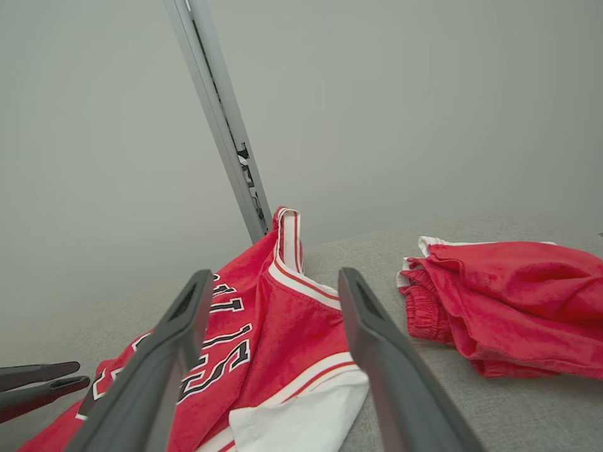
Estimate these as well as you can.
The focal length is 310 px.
The depth of point [489, 87] is 26.3 inches.
As the crow flies, point [489, 297] to point [183, 256] is 26.7 inches.
Of point [350, 39] and point [436, 289], the shallower in depth is point [436, 289].
The camera depth at point [526, 119] is 27.4 inches.
Point [489, 297] appears at a camera distance of 8.8 inches.
The camera's distance to point [183, 256] comes out to 29.5 inches.
Seen from the camera, point [187, 408] lies at a depth of 8.1 inches.
Going straight from point [526, 119] to point [436, 289] covers 25.5 inches.
